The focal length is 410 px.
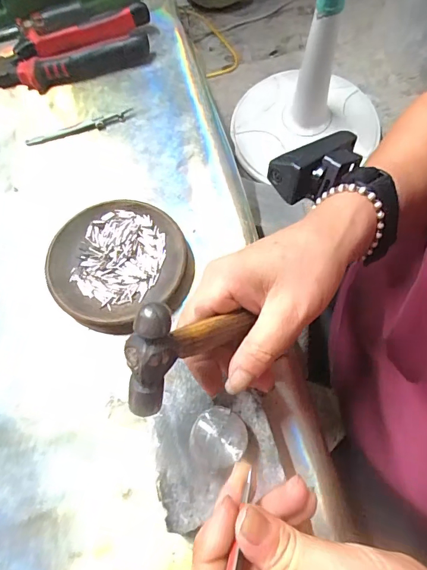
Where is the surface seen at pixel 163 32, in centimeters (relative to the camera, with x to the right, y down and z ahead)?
(-5.5, -28.0, 45.1)

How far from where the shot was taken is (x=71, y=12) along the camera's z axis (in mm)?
455

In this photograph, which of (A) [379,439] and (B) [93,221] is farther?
(B) [93,221]

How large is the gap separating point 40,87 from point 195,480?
40.7cm

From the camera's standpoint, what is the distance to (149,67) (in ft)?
1.425

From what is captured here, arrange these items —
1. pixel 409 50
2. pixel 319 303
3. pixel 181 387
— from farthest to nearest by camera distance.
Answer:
pixel 409 50 > pixel 181 387 > pixel 319 303

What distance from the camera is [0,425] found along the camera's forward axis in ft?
1.002

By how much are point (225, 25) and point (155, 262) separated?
3.861 ft

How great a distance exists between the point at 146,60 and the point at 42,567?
18.17 inches

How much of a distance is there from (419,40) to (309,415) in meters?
1.034

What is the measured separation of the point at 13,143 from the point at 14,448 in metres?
0.284

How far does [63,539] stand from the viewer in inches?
10.97

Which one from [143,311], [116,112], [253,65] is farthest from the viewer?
[253,65]

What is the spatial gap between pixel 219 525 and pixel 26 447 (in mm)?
183

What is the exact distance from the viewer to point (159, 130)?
0.404 m

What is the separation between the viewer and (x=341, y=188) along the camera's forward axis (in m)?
0.269

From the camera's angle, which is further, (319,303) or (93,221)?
(93,221)

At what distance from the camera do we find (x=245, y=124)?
1015 millimetres

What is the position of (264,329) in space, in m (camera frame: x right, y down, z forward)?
(0.029, 0.025, 0.230)

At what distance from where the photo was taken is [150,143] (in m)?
0.400

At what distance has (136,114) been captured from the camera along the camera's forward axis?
1.341 ft

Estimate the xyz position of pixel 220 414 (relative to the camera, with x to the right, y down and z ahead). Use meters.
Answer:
(0.005, 0.080, 0.252)

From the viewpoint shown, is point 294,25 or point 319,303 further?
point 294,25
